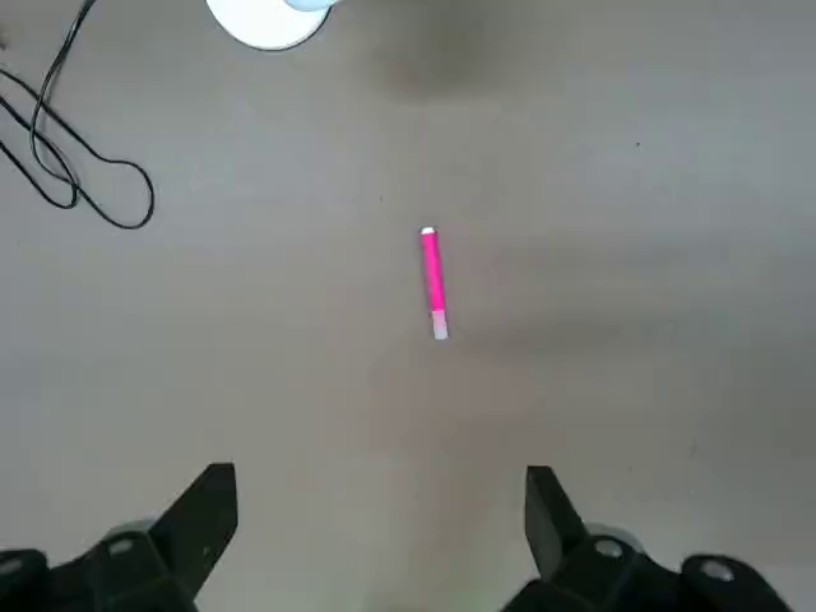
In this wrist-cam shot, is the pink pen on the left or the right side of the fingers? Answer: right
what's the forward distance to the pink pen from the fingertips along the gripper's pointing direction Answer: 43.5 centimeters
